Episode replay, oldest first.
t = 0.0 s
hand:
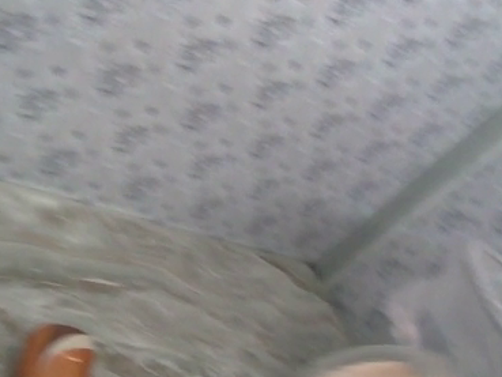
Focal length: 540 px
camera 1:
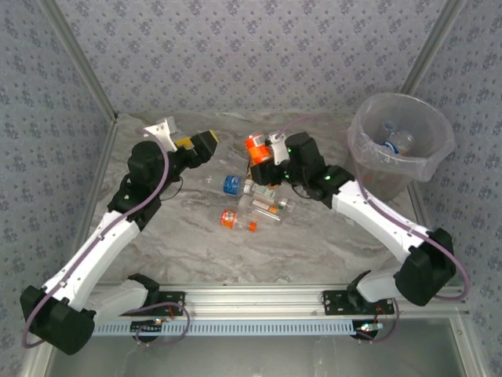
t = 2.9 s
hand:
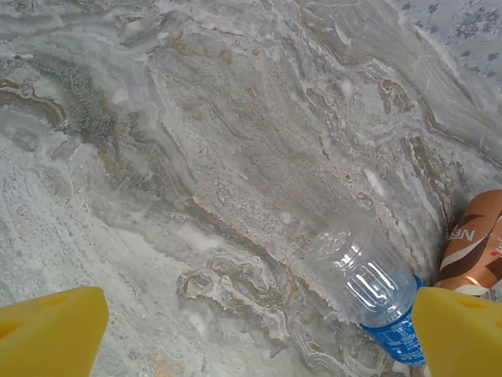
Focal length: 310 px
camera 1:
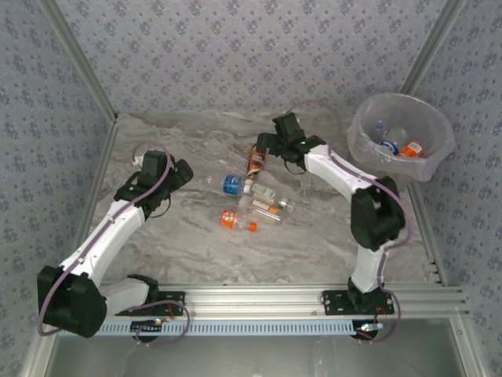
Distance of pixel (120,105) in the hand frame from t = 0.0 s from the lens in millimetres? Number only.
584
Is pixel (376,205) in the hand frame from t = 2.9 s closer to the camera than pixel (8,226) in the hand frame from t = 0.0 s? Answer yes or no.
yes
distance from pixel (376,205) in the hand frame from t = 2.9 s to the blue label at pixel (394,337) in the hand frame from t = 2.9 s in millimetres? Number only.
132
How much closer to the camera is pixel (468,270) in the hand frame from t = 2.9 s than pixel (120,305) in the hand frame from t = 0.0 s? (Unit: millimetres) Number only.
279
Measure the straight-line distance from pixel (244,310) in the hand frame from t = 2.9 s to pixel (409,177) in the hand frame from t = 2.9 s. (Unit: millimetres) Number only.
237
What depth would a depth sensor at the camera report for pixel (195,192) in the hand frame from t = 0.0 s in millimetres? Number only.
733
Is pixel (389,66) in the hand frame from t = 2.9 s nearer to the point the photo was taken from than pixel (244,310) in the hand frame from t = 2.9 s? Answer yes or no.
no
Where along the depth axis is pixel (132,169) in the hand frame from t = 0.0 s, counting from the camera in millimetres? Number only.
659
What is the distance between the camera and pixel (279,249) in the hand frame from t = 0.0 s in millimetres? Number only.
916
